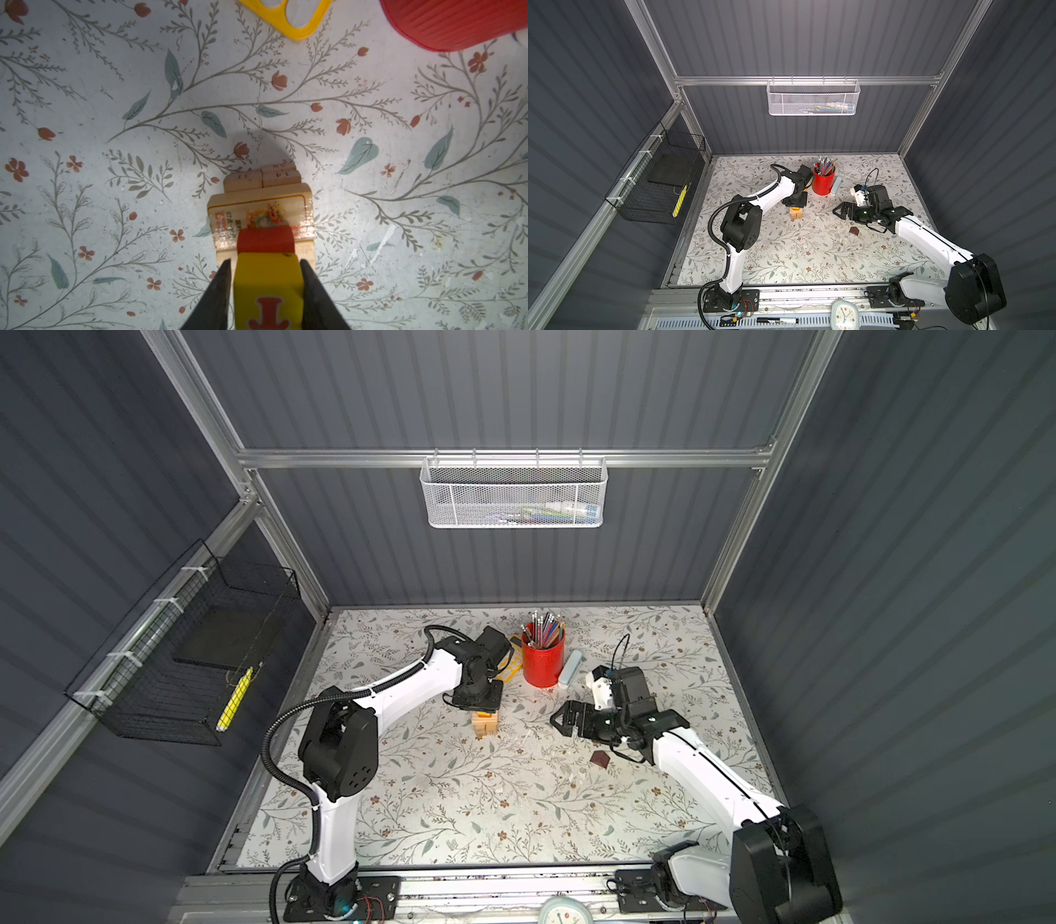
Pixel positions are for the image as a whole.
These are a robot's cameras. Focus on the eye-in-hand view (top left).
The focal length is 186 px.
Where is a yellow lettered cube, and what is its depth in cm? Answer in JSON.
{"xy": [268, 288], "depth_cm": 7.3}
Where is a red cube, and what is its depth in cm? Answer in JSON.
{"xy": [265, 241], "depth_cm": 9.3}
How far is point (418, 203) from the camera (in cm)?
15.2
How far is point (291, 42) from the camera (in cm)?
12.4
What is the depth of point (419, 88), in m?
0.13
